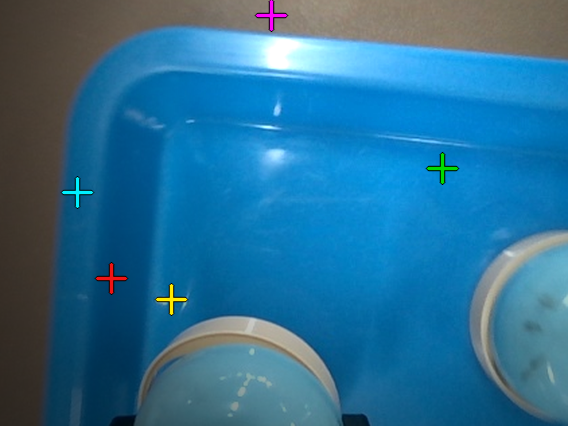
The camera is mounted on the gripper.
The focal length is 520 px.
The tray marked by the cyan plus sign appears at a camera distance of 7in.
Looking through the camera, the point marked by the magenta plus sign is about 8in away.
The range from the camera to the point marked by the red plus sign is 7in.
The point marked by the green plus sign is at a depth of 7in.
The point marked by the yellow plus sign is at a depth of 8in.
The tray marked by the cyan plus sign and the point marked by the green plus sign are 5in apart.
